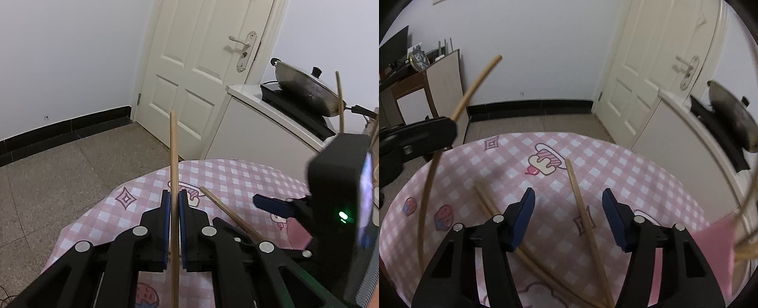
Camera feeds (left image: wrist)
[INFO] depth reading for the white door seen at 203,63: 1.064 m.
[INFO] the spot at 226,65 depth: 0.982 m.
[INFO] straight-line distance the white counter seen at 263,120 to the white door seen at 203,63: 0.749 m.
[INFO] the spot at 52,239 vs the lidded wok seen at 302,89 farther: The spot at 52,239.
